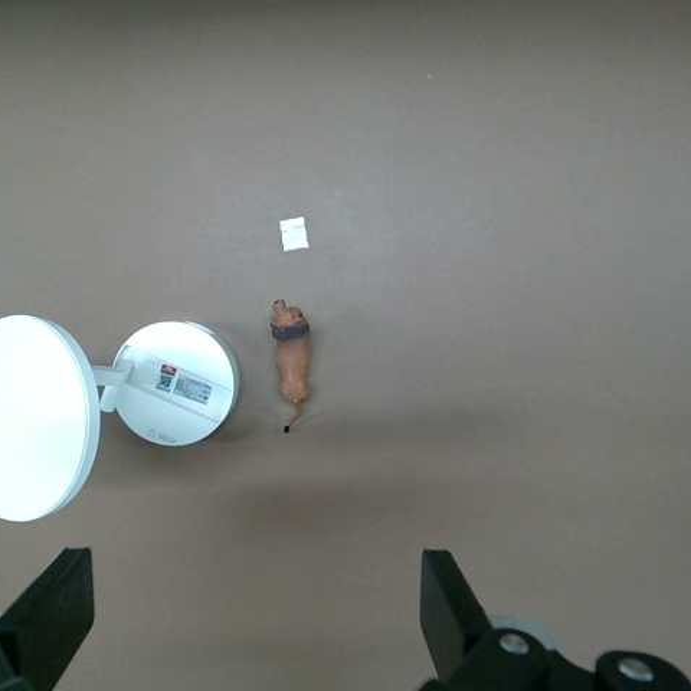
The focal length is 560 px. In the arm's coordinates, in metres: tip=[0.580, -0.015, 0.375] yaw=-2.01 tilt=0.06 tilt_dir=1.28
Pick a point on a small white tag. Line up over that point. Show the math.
Small white tag: at (294, 233)
Going straight down, the gripper lands at: (307, 382)
Offset right in the picture ≈ -0.011 m
Offset up in the picture ≈ 0.138 m
Picture right, in the arm's axes = (cos(yaw), sin(yaw)) = (cos(-2.01), sin(-2.01)) = (-0.425, -0.905)
Picture up, in the arm's axes = (-sin(yaw), cos(yaw)) = (0.905, -0.425)
Move = offset right × picture right + offset up × picture up = -0.011 × (-0.425, -0.905) + 0.138 × (0.905, -0.425) = (0.130, -0.049) m
New position = tip + move = (0.580, -0.015) + (0.130, -0.049) = (0.710, -0.064) m
Distance to move = √(0.130² + (-0.049)²) = 0.139 m
Lined up before the move (within 0.02 m)? 0.139 ≥ 0.02, so no
